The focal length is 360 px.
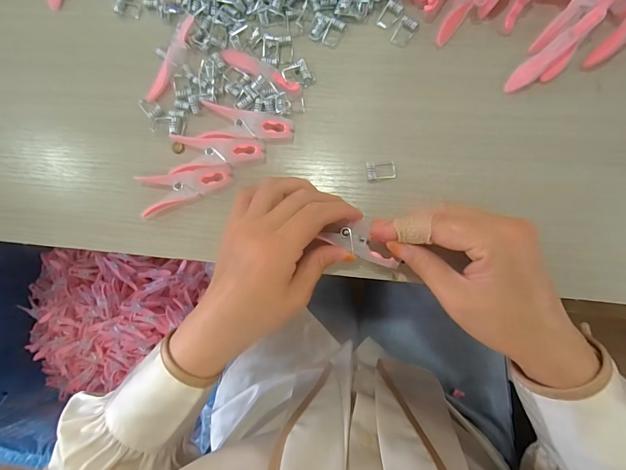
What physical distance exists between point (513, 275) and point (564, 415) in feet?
0.332

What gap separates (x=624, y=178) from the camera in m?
0.270

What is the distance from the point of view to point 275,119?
0.968 feet

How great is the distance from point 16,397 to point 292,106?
914 mm

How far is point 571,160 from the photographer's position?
0.905ft

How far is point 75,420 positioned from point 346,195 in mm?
279

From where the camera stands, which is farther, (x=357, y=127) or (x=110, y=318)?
(x=110, y=318)

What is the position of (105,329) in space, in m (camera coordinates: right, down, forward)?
(-0.447, 0.203, 0.772)

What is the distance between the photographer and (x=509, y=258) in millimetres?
206

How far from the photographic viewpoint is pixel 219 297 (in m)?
0.251

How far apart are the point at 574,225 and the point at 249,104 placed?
27.1cm

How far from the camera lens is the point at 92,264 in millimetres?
830

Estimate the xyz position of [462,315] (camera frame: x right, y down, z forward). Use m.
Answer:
(0.093, 0.050, 0.224)

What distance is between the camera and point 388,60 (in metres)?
0.302

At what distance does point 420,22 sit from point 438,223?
0.613 ft

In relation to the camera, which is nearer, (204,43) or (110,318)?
(204,43)

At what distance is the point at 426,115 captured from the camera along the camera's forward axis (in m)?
0.295

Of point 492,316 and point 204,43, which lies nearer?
point 492,316

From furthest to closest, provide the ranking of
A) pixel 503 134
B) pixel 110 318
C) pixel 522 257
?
pixel 110 318
pixel 503 134
pixel 522 257

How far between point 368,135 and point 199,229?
0.527 feet

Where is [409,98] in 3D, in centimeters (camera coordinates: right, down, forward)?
(8.0, -11.3, 29.8)

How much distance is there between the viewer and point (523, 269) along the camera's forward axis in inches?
8.15

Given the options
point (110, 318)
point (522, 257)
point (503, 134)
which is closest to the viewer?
point (522, 257)
